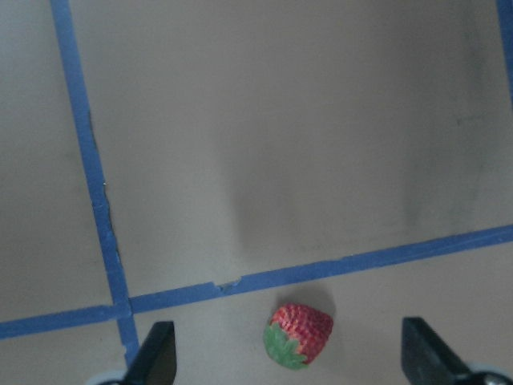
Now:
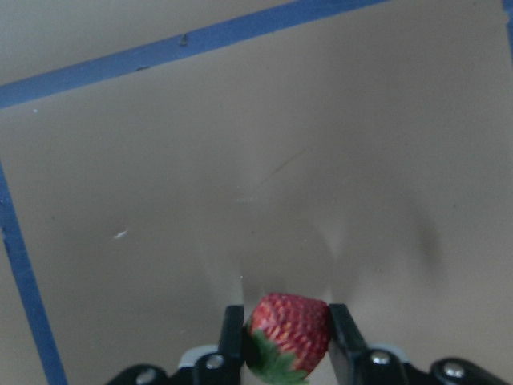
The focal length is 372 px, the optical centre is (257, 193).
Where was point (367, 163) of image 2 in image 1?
out of view
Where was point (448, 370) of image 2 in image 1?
on the gripper
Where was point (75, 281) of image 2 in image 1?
out of view
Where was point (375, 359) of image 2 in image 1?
on the gripper
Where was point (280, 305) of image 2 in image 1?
moved
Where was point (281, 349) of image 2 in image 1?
moved
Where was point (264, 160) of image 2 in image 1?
out of view
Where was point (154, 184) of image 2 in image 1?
out of view
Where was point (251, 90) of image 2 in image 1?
out of view
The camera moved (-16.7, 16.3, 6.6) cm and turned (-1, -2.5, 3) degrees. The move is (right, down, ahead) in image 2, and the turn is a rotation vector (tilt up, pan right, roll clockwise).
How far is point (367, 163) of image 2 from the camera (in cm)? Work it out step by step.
Match in image 1: out of view, so can't triangulate
Estimated depth ≈ 16.3 cm
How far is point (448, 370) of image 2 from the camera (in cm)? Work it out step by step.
Match in image 1: it moves with the camera, so can't triangulate
Estimated depth ≈ 10.3 cm
